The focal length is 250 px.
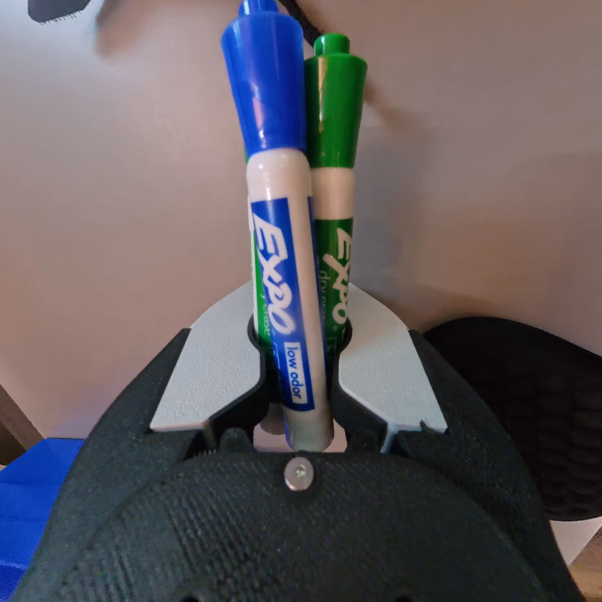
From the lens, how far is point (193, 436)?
0.198ft

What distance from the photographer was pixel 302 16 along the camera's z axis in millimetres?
101

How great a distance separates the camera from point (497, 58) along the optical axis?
3.89 inches

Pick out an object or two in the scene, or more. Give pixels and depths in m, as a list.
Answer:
- blue marker [277,195]: 0.061 m
- green marker [335,136]: 0.066 m

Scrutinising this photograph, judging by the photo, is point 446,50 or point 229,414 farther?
point 446,50

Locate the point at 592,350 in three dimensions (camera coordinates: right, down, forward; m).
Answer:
(0.165, 0.028, 0.143)

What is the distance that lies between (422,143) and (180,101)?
0.117 meters

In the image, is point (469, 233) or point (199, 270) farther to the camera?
point (199, 270)

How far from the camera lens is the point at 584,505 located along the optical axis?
17.1 centimetres

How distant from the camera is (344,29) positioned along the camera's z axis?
102 mm

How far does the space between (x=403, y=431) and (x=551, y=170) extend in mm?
133

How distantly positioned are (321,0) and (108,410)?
16.2 cm

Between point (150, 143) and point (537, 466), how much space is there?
0.992 ft

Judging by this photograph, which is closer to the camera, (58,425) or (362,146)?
(362,146)

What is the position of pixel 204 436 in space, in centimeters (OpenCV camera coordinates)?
(-2.4, 3.4, 6.3)

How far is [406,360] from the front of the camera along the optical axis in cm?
8.1

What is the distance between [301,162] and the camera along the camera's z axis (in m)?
0.061

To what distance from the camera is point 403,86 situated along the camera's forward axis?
0.352 ft
